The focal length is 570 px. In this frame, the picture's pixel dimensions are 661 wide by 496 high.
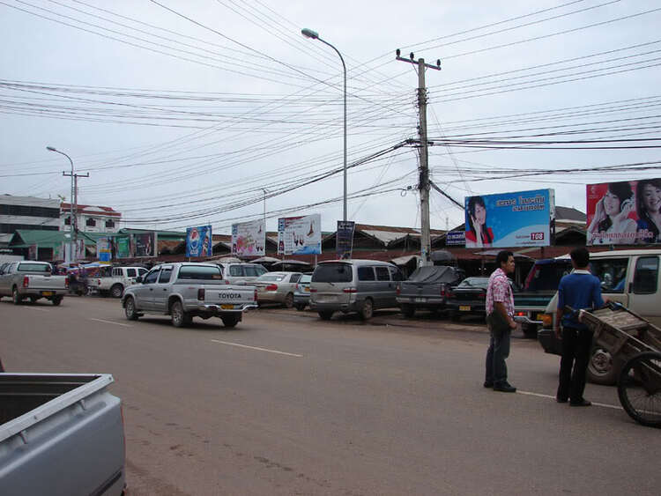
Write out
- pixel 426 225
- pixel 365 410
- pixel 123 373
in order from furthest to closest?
pixel 426 225 → pixel 123 373 → pixel 365 410

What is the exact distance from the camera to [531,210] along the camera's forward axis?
24.3m

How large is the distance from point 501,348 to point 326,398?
8.08 feet

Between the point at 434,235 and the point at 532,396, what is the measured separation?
1136 inches

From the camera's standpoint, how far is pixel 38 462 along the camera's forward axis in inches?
107

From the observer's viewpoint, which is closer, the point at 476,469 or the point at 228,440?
the point at 476,469

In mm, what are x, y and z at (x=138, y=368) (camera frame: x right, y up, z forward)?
(-3238, -2040, 9703)

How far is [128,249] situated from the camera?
2235 inches

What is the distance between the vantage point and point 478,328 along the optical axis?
17.9m

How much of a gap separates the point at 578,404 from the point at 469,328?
1107cm

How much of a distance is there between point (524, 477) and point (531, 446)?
2.84 feet

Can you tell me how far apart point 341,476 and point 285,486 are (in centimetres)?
48

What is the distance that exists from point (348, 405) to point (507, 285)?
270 centimetres

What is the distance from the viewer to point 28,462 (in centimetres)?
265

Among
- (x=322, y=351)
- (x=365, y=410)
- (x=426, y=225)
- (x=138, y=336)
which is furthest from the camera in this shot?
(x=426, y=225)

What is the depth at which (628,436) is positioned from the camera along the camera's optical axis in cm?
577

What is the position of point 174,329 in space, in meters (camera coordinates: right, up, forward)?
(-4.33, -2.27, 15.91)

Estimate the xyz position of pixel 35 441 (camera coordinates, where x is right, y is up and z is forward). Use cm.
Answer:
(-142, -94, 278)

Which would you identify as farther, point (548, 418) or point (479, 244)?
point (479, 244)

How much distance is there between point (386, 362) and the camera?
409 inches

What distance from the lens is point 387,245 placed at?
3250 cm

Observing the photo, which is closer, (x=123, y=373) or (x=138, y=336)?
(x=123, y=373)

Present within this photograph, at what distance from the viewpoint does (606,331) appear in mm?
6582
